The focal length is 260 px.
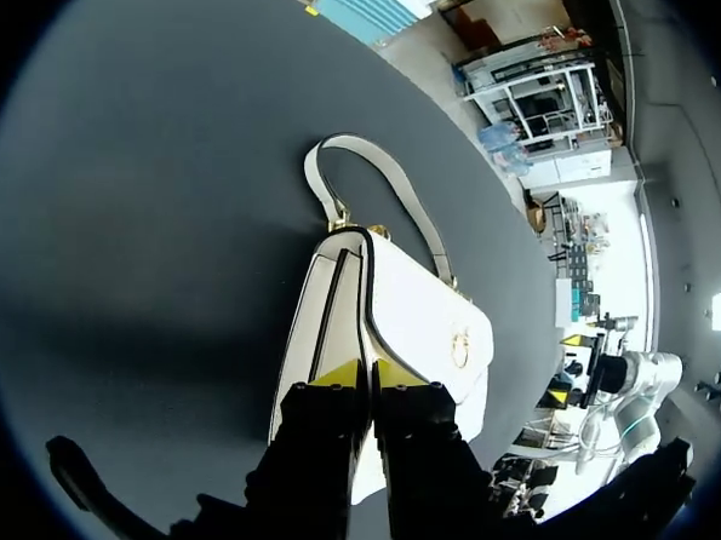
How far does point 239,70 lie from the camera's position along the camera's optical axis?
0.132 meters

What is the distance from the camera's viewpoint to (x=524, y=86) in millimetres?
2079

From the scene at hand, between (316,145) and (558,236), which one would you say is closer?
(316,145)

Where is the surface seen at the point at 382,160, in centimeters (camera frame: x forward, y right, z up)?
(21.5, 1.9, 9.8)

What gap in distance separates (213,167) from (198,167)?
0.034ft

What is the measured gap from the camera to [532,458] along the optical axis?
1355mm

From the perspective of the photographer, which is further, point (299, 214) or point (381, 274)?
point (299, 214)

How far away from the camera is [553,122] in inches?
100.32

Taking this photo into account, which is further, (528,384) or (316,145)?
(528,384)

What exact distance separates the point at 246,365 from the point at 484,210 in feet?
1.345

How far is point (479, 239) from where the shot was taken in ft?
1.189

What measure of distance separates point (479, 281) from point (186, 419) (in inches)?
14.91

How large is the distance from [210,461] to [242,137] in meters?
0.210

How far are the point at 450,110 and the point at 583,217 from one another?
4.015 m

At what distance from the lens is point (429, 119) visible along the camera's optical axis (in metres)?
0.298

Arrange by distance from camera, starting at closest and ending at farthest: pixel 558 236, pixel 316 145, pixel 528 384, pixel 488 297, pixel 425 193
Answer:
pixel 316 145 < pixel 425 193 < pixel 488 297 < pixel 528 384 < pixel 558 236

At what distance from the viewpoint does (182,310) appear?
114mm

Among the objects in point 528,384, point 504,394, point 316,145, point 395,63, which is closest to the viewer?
point 316,145

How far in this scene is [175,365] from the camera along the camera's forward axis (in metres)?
0.106

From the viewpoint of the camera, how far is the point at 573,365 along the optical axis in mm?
3568

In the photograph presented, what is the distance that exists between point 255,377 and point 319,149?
157 millimetres

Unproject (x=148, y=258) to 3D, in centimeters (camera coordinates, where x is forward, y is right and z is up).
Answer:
(10.2, -11.3, 0.6)

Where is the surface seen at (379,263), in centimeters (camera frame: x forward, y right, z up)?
(12.7, 1.0, 0.3)
